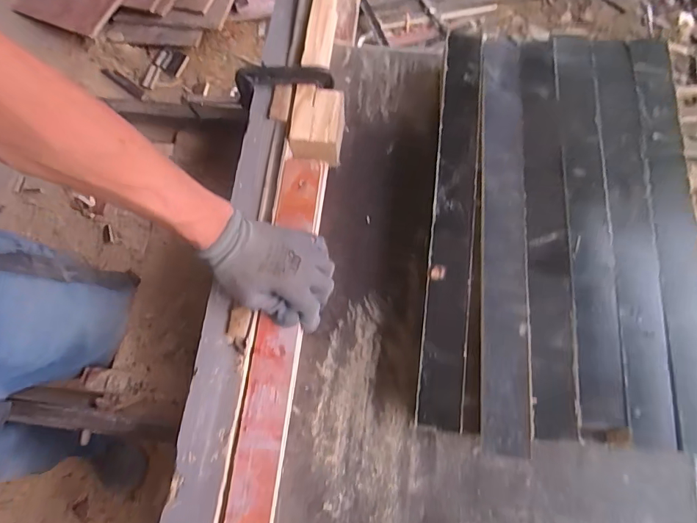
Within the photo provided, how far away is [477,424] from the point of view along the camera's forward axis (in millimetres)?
436

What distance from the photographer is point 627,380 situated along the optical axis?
17.72 inches

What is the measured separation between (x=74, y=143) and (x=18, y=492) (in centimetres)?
144.9

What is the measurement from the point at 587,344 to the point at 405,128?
36.7 centimetres

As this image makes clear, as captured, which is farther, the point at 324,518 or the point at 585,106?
the point at 585,106

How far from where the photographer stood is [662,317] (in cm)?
46.3

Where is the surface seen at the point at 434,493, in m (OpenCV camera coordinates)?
(0.095, 0.257, 0.473)

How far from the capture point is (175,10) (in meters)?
1.64

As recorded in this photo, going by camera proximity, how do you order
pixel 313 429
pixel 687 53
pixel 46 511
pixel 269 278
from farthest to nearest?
pixel 687 53, pixel 46 511, pixel 313 429, pixel 269 278

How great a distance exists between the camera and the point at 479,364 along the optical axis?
1.492 feet

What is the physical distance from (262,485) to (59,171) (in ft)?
1.15

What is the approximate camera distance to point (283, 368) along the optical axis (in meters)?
0.48

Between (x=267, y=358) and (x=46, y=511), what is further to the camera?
(x=46, y=511)

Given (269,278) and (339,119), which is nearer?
(269,278)

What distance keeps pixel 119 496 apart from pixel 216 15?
5.615ft

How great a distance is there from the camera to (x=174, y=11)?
5.371 ft

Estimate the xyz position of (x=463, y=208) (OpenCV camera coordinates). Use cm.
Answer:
(13.8, -6.4, 50.9)

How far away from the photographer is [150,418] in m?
0.57

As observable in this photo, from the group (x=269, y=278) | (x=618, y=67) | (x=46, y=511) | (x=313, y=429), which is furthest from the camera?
(x=46, y=511)

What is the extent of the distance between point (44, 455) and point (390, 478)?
62.4 cm

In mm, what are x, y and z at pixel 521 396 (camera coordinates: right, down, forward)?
(177, 139, 438)

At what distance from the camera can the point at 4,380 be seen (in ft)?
1.62

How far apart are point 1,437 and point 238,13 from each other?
165.2cm
